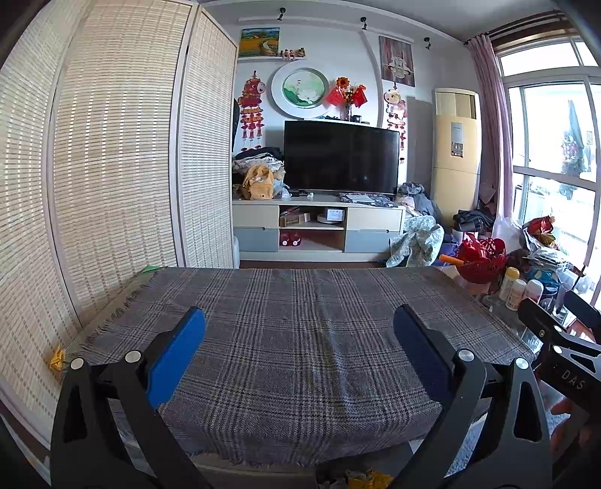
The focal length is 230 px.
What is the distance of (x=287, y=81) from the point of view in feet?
5.893

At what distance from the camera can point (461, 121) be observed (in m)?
1.493

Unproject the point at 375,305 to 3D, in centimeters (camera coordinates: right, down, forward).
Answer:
(17.9, 15.2, 53.1)

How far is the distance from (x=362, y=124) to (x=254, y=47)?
1.342 meters

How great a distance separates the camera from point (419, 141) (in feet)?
6.596

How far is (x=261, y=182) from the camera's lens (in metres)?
1.642

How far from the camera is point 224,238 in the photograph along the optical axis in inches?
46.07

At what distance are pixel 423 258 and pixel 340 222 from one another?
0.696 metres

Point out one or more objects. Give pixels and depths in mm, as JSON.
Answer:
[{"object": "yellow backpack", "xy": [258, 182], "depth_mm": 1635}, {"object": "low cabinet", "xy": [317, 225], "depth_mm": 1776}, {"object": "woven screen", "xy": [112, 158], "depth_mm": 490}, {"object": "dark TV", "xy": [341, 158], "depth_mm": 1935}, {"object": "plaid cloth", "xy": [300, 338], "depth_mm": 416}]

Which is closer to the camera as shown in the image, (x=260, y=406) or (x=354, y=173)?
(x=260, y=406)

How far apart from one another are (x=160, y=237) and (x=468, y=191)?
7.303ft

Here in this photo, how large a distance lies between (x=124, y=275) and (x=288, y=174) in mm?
1581

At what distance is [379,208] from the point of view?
5.448 ft

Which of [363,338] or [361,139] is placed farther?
[361,139]

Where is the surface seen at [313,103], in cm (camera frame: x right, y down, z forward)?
(10.7, -130.2, 188.0)

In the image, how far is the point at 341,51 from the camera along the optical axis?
169.4 centimetres

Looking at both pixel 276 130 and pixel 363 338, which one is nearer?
pixel 363 338

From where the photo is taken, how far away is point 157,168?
64.3cm
